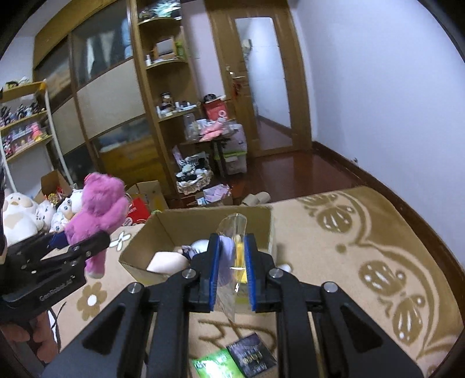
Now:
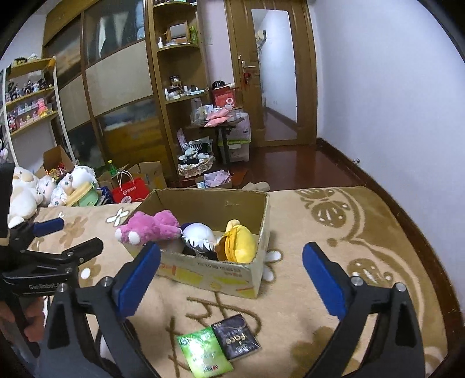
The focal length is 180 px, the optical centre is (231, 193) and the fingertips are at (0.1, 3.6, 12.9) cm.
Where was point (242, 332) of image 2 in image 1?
[259, 351]
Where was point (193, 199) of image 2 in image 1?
[195, 220]
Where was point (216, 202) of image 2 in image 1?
[220, 220]
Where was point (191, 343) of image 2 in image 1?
[207, 366]
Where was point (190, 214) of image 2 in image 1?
[194, 235]
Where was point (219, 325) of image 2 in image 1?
[234, 346]
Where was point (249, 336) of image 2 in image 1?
[266, 354]
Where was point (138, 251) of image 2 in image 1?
[144, 276]
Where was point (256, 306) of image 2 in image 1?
[270, 322]
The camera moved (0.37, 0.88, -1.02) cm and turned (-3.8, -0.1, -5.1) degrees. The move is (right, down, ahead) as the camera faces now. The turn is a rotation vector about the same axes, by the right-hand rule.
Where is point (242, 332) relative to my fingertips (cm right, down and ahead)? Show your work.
Match in image 1: (259, 351)
Lens distortion: too large to triangulate
Depth by eye ≈ 18.9 cm
Right of the camera ≈ 1.5 cm
Down from the camera ≈ 19.0 cm
Offset = (right, down, depth) - fingertips = (1.5, 19.0, 18.9) - (0.1, 3.6, 12.9) = (1.4, 15.4, 6.0) cm
Between the fingers? no
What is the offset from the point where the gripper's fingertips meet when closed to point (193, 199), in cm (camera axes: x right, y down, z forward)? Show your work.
Match in image 1: (195, 220)
Lens distortion: small
Corrected for the turn = (195, 220) rotated by (3.8, 0.1, 5.1) degrees = (194, 205)
Parallax in y = 205 - 199 = 6 px, too small to triangulate
Depth by eye ≈ 35.5 cm
Right of the camera ≈ -7.8 cm
Down from the camera ≈ 1.3 cm
Offset = (right, down, depth) - fingertips = (-7.8, 1.3, 35.5) - (0.1, 3.6, 12.9) = (-7.9, -2.3, 22.6) cm
Between the fingers? no
